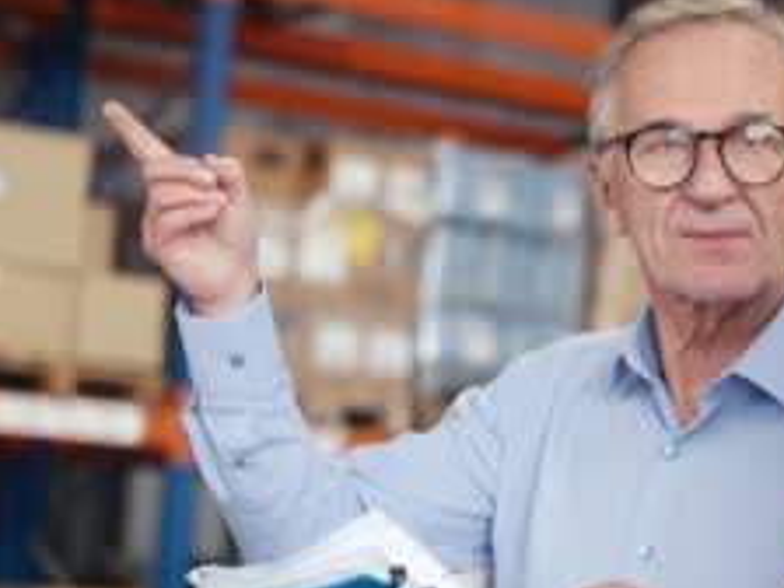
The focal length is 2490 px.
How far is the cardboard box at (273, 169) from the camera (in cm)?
786.3
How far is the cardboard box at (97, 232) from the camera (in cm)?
711.7
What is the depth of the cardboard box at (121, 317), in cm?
720.7
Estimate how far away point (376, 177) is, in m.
7.762
